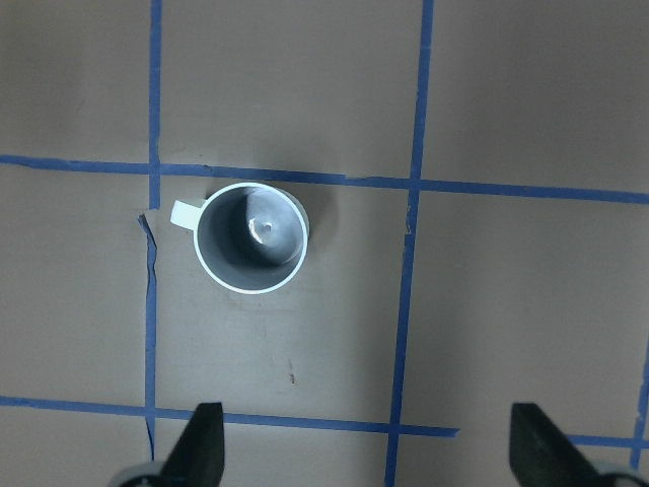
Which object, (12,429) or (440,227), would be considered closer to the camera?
(440,227)

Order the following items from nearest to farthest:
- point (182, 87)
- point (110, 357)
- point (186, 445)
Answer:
1. point (186, 445)
2. point (182, 87)
3. point (110, 357)

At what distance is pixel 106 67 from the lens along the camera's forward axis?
1.389 ft

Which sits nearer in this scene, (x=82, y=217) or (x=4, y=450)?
(x=82, y=217)

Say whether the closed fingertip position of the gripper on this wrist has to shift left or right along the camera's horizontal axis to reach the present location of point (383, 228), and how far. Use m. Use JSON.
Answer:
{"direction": "right", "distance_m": 0.040}

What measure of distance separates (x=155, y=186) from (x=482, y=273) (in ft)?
1.04

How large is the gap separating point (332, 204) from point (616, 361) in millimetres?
314

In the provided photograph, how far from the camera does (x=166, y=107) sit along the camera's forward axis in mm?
427

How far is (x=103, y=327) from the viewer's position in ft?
1.49

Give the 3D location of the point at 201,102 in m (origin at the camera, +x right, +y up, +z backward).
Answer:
(-0.114, 0.129, -0.427)

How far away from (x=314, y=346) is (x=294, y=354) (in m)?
0.02

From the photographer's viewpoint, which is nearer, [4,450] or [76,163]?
[76,163]

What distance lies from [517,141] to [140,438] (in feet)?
1.51

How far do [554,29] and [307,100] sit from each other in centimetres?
22.7

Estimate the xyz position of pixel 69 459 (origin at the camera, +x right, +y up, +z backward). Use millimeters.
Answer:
(-259, -215, -471)

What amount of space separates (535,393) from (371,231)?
22.6cm

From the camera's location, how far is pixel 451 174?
43.2 centimetres

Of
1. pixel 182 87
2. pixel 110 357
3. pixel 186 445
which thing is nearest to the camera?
pixel 186 445

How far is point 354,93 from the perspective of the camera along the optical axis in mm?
424

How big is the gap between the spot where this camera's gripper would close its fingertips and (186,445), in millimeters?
64

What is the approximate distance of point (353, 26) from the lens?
1.369ft

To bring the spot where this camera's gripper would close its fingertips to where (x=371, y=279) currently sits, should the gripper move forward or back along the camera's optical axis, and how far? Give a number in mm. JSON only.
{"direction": "forward", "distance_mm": 285}

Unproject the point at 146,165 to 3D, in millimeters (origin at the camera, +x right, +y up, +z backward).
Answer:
(-167, 73, -434)

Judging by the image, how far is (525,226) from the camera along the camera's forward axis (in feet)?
1.44

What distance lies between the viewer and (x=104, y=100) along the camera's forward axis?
42.7 cm

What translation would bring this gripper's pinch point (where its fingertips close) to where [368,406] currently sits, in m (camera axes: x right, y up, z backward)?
(0.028, -0.100, -0.301)

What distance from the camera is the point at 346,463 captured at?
46.9 centimetres
